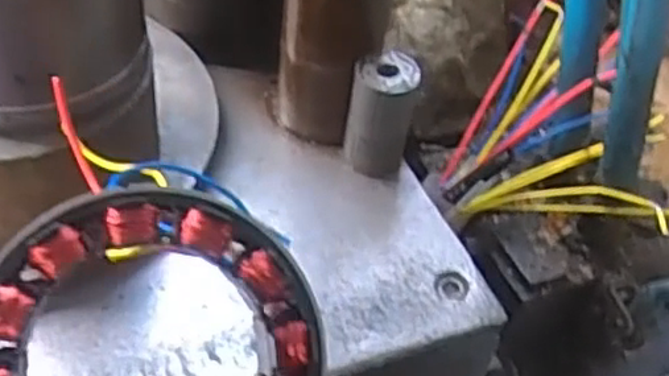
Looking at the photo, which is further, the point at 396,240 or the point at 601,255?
the point at 601,255

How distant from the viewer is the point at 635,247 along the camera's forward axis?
639 mm

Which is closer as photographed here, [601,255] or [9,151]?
[9,151]

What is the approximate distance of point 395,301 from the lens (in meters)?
0.468

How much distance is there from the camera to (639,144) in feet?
1.856

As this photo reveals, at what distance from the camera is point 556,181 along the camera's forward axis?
0.636m

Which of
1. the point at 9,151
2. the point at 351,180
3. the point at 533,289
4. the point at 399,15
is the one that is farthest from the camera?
the point at 399,15

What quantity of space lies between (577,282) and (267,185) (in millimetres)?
246

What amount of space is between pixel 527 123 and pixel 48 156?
0.352m

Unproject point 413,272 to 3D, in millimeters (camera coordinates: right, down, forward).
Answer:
(45, 49, 484)

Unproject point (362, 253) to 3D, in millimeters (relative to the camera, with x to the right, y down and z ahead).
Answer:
(16, 38, 488)

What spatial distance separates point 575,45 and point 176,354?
0.342 m

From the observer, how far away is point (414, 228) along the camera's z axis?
50.5 cm

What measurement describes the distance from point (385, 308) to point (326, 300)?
3.3 centimetres

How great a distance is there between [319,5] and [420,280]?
16.8 centimetres

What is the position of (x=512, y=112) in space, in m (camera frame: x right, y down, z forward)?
(0.135, -0.057, 0.640)

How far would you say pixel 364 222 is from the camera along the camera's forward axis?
0.506m

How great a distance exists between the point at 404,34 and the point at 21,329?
0.509m

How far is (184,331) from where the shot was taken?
0.438m

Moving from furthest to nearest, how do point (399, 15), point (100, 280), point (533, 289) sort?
point (399, 15) > point (533, 289) > point (100, 280)

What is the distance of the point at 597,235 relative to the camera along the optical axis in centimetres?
61.2

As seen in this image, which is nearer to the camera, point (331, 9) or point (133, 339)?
point (133, 339)

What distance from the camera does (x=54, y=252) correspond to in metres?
0.263
